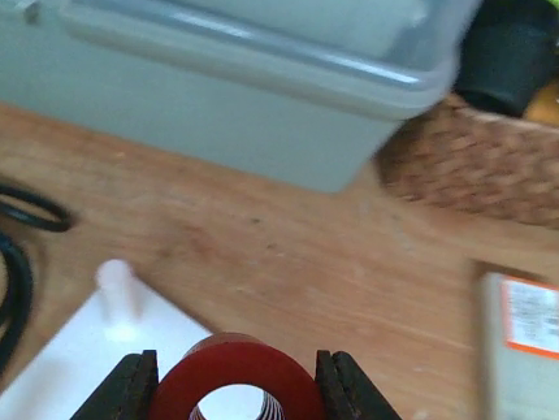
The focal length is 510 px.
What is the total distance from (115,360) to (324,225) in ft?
0.464

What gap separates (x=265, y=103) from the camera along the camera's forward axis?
0.237 meters

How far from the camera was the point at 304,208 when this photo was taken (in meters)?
0.309

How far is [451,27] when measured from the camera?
0.219 m

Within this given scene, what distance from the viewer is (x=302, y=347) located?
267 mm

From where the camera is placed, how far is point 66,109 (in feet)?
0.922

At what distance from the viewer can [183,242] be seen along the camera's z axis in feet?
0.925

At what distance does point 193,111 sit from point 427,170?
0.136 meters

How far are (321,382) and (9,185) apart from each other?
25.3 centimetres

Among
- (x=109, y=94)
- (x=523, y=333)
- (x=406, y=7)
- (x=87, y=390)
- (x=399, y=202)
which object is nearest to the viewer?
(x=406, y=7)

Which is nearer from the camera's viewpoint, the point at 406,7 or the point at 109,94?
the point at 406,7

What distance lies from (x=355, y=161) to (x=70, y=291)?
0.164 m

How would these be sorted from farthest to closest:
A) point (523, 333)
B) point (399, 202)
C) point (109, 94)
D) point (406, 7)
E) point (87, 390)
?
1. point (399, 202)
2. point (523, 333)
3. point (109, 94)
4. point (87, 390)
5. point (406, 7)

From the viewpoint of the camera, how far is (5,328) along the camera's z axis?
23.8 centimetres

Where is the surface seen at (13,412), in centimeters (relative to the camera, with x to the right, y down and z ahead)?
(-11.5, 8.8, 20.9)

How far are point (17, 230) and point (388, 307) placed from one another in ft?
0.682

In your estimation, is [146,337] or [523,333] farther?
[523,333]

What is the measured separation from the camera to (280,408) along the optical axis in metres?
0.086

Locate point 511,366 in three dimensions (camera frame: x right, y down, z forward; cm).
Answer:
(11.6, 7.9, 26.6)

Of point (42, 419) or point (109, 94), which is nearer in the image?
point (42, 419)

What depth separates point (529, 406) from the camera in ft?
0.846

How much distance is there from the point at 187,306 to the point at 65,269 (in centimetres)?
6.8

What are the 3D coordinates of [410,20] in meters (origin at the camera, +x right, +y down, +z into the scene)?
(0.052, -0.076, 0.206)
